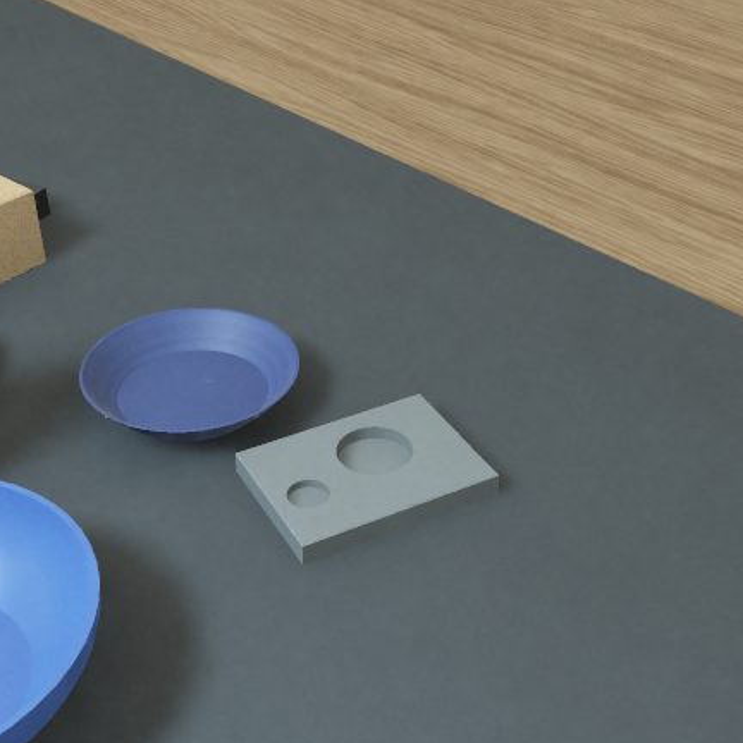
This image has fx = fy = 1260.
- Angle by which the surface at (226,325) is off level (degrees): 48
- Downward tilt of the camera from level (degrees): 35
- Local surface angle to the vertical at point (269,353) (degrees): 44
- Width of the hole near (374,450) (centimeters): 2.6
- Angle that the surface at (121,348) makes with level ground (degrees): 48
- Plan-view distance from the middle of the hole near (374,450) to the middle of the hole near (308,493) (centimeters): 3.1
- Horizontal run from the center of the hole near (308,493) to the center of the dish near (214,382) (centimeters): 7.8
